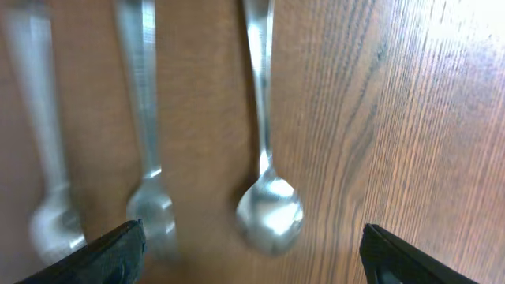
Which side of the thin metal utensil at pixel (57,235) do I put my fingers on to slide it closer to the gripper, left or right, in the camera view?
Left

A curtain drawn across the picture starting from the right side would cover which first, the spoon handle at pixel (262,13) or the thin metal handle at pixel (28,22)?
The spoon handle

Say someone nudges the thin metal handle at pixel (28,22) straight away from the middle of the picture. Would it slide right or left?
Left

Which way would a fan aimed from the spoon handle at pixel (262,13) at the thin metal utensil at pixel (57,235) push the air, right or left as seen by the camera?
Left

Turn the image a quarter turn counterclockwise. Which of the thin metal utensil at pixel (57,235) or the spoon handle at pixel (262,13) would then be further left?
The spoon handle

